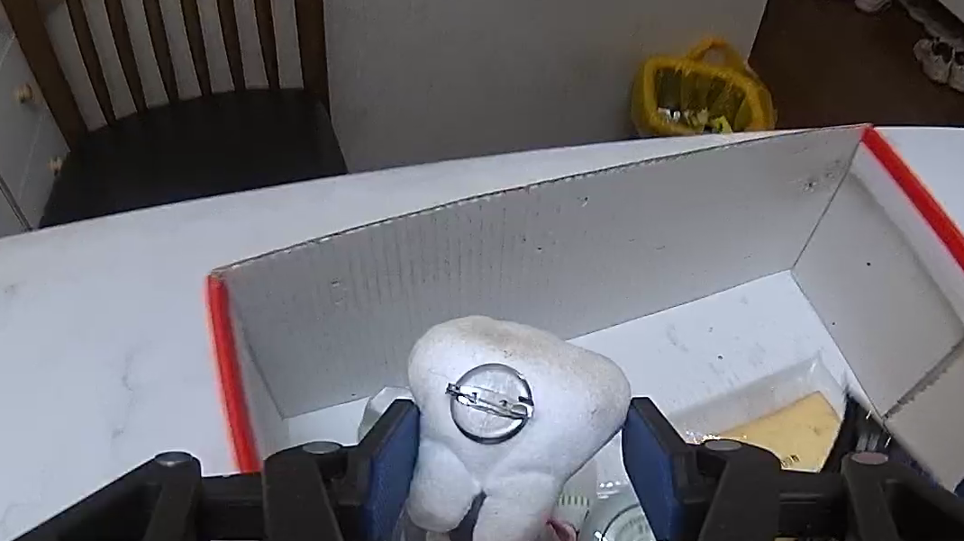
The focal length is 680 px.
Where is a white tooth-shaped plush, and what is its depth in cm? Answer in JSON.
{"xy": [514, 428], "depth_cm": 13.7}
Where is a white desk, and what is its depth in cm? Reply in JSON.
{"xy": [32, 338], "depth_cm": 28.9}
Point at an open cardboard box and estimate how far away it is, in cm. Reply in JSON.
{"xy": [528, 230], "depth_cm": 24.5}
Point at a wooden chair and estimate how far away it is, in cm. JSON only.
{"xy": [168, 14], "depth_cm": 82.2}
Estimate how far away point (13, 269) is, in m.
0.313
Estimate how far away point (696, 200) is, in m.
0.269
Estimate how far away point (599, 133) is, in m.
1.386
